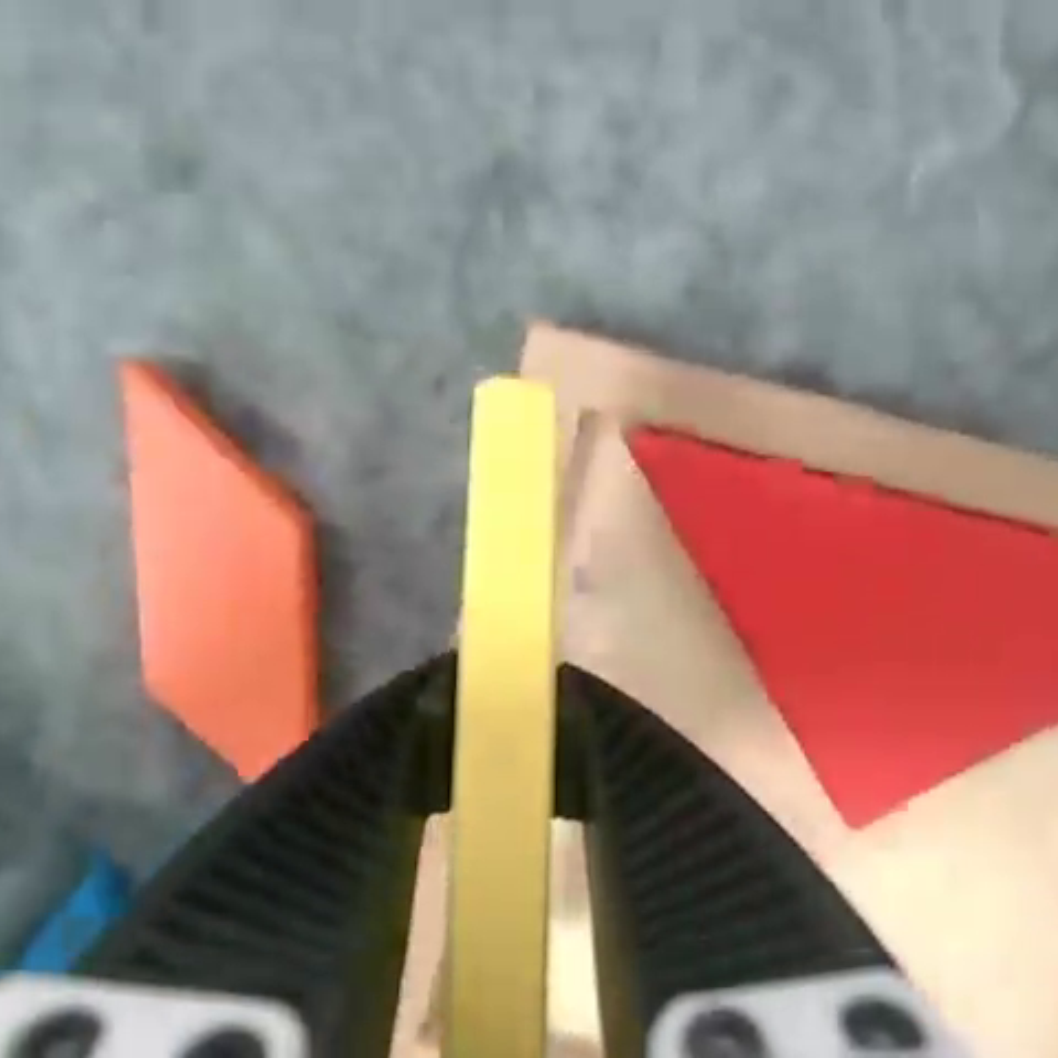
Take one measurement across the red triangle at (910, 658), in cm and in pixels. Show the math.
True span ≈ 4.8 cm
Endpoints: (867, 824), (951, 506)
Span in the image = √((951 - 867)² + (824 - 506)²) = 329 px
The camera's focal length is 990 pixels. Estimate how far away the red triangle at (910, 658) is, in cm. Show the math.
Distance from the camera = focal length · true span / span in the image = 990 · 4.8 / 329 = 14.4 cm
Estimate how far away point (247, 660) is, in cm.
15.1
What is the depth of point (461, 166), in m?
0.146
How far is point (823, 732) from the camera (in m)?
0.145
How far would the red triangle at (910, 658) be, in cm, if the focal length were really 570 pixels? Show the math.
Distance from the camera = focal length · true span / span in the image = 570 · 4.8 / 329 = 8.3 cm
